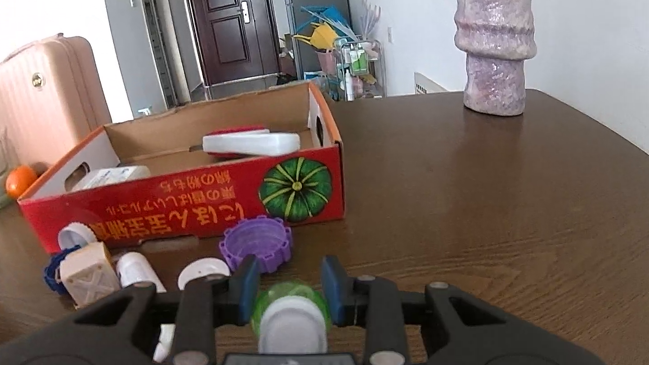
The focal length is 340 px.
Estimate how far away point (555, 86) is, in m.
0.51
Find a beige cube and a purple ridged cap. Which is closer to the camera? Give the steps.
Beige cube: at (87, 275), depth ≈ 21.5 cm
Purple ridged cap: at (262, 236), depth ≈ 25.5 cm
Depths: 21.5 < 25.5
Closer: beige cube
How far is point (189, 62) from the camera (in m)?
4.20
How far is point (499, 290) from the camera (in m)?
0.19
